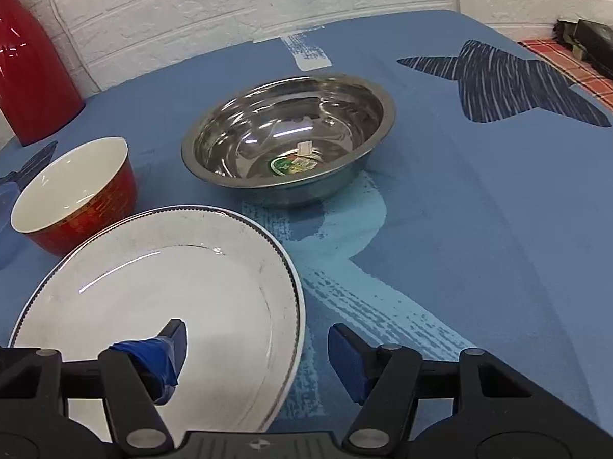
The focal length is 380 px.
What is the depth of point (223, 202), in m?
0.280
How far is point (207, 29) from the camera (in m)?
0.565
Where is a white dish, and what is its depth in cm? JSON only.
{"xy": [209, 267], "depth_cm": 21.9}
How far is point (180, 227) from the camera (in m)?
0.233
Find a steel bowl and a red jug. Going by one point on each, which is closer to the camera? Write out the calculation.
Steel bowl: at (288, 141), depth ≈ 28.8 cm
Red jug: at (22, 70), depth ≈ 48.0 cm
Depths: 28.8 < 48.0
Closer to the camera: steel bowl
